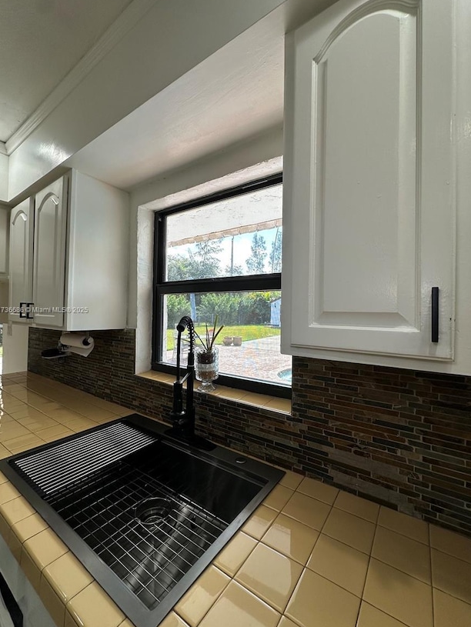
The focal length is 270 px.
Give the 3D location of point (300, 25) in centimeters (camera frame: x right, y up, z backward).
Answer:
(16, 73, -68)

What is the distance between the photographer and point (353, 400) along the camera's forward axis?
2.78ft

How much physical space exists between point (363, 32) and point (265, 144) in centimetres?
55

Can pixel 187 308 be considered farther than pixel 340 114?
Yes

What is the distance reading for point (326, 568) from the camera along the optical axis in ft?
2.01

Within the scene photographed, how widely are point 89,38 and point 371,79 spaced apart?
1.13 m

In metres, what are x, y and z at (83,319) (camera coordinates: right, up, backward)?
(-0.79, -0.03, -1.41)

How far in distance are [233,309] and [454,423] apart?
919 mm

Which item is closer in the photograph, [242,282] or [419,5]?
[419,5]

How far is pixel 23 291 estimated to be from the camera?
1.72 metres

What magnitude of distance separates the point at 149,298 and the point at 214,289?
0.47m

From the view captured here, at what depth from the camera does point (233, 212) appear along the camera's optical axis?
1.38m

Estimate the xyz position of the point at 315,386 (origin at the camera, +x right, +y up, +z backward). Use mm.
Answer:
(271, -246, -921)

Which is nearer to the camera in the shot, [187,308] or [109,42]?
[109,42]

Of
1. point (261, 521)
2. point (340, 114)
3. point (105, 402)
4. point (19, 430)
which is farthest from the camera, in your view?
point (105, 402)

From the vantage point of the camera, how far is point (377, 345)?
55 centimetres

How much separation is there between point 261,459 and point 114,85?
5.02 ft

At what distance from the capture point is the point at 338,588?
1.86 feet

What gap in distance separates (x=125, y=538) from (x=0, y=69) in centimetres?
193

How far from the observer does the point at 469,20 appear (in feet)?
1.59

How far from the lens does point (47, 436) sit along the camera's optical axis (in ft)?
3.89

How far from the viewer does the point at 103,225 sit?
59.2 inches

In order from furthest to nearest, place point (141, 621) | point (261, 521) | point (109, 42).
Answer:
point (109, 42) > point (261, 521) > point (141, 621)
